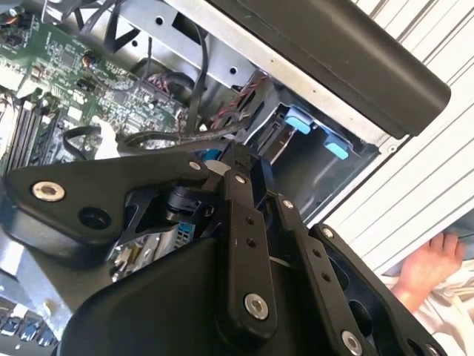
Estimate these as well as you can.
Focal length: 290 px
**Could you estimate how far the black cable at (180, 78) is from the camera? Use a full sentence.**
In this image, the depth of the black cable at (180, 78) is roughly 11.5 in.

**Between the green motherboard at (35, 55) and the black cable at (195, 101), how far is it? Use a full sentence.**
The black cable at (195, 101) and the green motherboard at (35, 55) sit about 7.5 in from each other.

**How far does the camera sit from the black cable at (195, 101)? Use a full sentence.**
The distance between the lens and the black cable at (195, 101) is 8.8 in.

